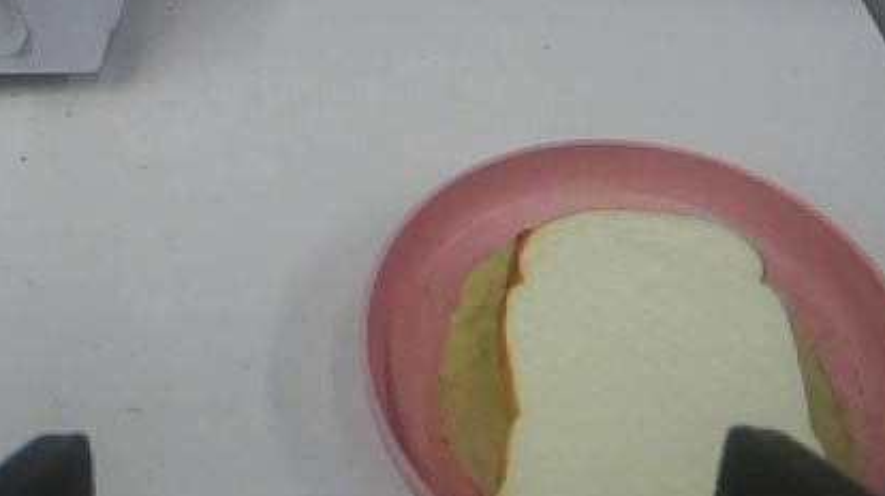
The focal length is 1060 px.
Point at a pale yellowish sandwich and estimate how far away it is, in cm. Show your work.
Pixel: (644, 326)
Edge pixels: (506, 374), (805, 390)
Apparent size = √((805 − 506)² + (390 − 374)²) = 299 px
Real size ≈ 10.1 cm
Depth = focal length × real size ÷ apparent size = 1060 × 10.1 ÷ 299 = 35.8 cm
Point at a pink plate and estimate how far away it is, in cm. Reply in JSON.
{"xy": [862, 334], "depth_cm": 41.1}
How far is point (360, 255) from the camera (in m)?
0.461
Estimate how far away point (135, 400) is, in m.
0.412
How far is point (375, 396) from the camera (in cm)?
37.7
